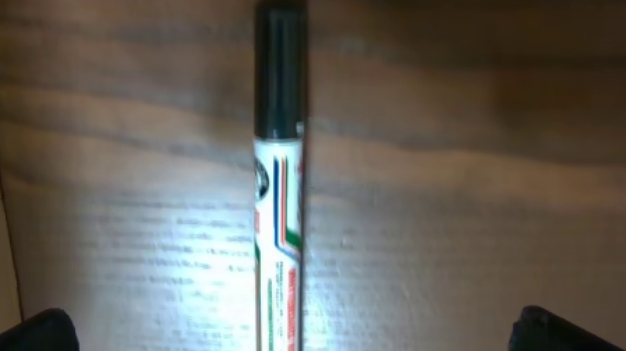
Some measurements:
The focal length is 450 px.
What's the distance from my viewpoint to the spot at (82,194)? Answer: I'd estimate 15.2 centimetres.
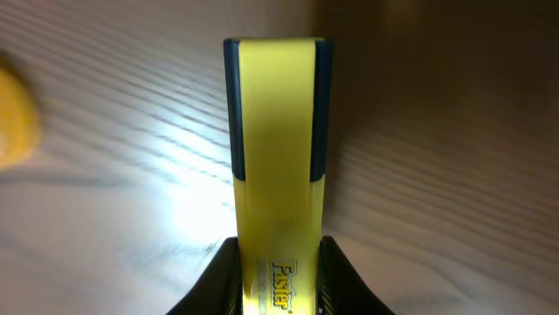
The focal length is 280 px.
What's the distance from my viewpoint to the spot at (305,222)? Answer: I'd estimate 7.5 centimetres.
